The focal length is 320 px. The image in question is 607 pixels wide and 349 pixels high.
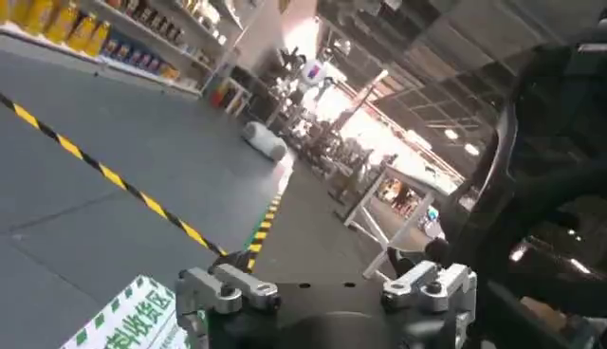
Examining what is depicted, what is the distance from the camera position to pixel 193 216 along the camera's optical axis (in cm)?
139.1

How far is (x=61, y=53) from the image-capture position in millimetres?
1898

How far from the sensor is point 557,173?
1.972 ft

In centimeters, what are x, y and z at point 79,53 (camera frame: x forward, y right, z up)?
(201.7, -148.2, 82.6)

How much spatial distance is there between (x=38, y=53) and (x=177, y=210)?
1.359 m

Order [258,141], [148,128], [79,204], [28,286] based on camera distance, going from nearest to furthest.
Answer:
[28,286]
[79,204]
[148,128]
[258,141]

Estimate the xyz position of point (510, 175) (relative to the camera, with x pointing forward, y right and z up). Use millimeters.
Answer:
(661, 432, 11)

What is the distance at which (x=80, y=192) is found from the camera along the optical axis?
1000 mm

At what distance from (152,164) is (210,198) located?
337 millimetres

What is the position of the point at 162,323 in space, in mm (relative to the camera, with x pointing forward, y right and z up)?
(767, -356, -351)

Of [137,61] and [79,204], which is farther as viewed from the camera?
[137,61]

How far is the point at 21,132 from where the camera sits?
1.074 metres

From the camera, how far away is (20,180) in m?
0.868

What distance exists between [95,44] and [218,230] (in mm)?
1705

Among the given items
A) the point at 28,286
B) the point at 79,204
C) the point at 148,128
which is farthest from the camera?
the point at 148,128

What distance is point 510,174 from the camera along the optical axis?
66.5 cm

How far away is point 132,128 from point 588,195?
2046 millimetres

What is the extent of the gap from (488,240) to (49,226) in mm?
1057

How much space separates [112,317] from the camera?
68.9 cm

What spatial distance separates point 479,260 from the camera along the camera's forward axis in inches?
27.20

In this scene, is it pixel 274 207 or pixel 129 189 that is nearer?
pixel 129 189

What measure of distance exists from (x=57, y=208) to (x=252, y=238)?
88.8 centimetres

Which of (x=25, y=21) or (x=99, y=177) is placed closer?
(x=99, y=177)
